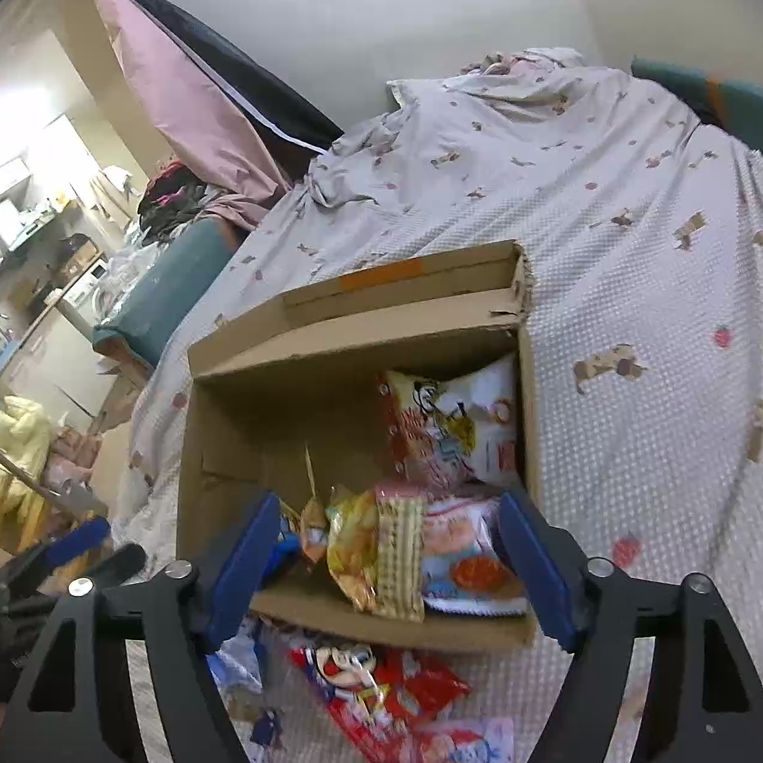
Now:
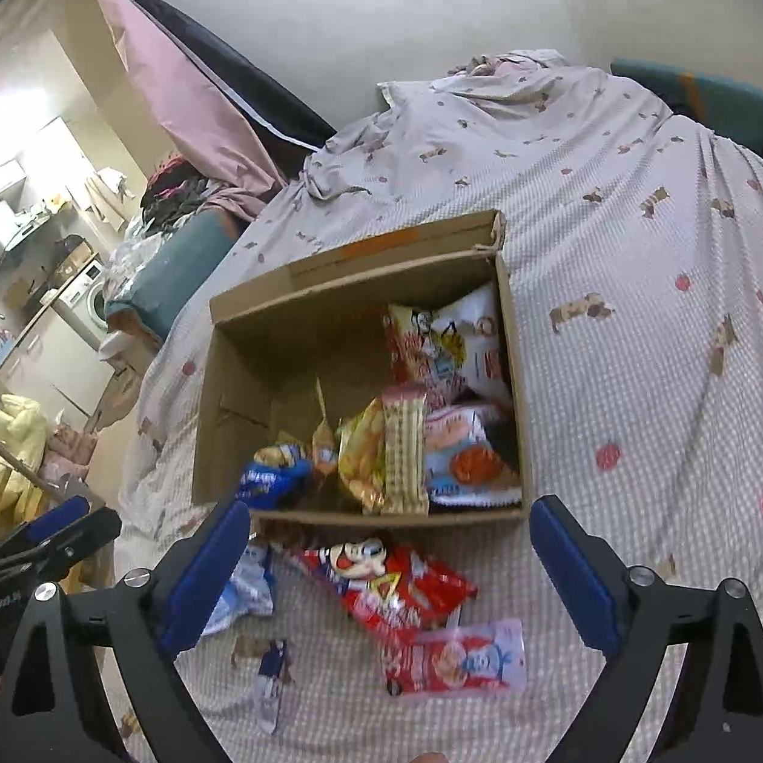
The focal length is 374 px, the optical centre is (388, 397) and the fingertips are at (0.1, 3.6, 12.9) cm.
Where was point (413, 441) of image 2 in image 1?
[410, 546]
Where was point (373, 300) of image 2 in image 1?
[369, 365]
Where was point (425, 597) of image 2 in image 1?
[415, 701]
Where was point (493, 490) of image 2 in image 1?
[497, 599]
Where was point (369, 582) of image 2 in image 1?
[355, 693]
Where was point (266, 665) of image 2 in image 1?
[257, 732]
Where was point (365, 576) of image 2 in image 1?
[352, 687]
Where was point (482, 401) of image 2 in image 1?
[491, 490]
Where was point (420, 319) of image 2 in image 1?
[423, 395]
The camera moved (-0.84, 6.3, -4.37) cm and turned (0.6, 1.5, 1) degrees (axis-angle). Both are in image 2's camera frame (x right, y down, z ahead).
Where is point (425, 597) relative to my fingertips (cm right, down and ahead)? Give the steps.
In image 1: (415, 701)
Lens distortion: too large to triangulate
Depth ≈ 22.2 cm
Right of the camera ≈ 2.4 cm
Down from the camera ≈ 13.4 cm
From the fingertips = (right, down, depth) − fingertips = (2.4, 13.4, 22.2) − (0.1, 3.6, 12.9) = (2.3, 9.8, 9.3) cm
Would closing now pinch that exact spot? no
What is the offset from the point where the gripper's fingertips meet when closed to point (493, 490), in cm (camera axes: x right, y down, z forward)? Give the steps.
In image 1: (497, 599)
Lens distortion: too large to triangulate
Depth ≈ 24.7 cm
Right of the camera ≈ 7.3 cm
Down from the camera ≈ 6.5 cm
From the fingertips = (right, down, depth) − fingertips = (7.3, 6.5, 24.7) − (0.1, 3.6, 12.9) = (7.2, 2.9, 11.8) cm
Would closing now pinch that exact spot? no
